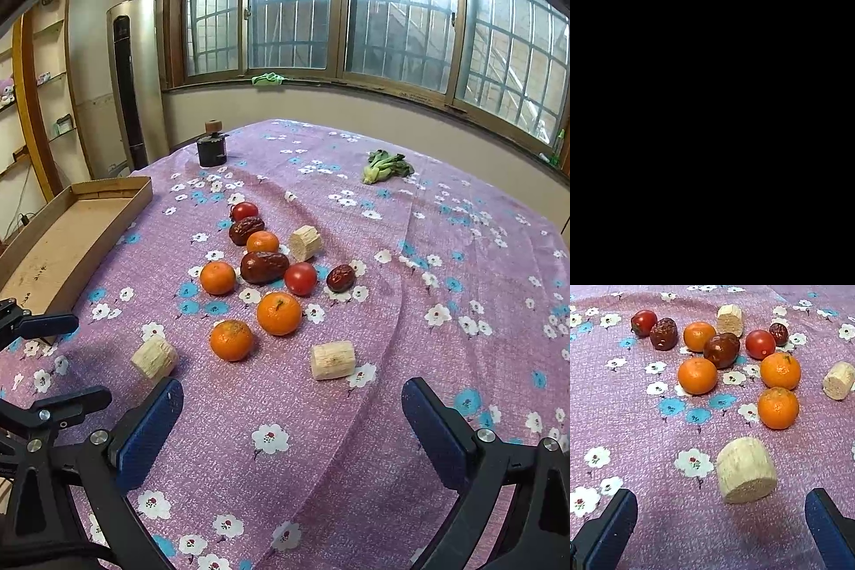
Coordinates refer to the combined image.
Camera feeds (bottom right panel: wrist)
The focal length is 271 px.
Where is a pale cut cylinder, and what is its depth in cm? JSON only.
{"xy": [745, 471], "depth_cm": 14.9}
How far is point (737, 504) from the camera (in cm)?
16.6
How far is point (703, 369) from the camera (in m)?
0.22
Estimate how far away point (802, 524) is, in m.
0.16
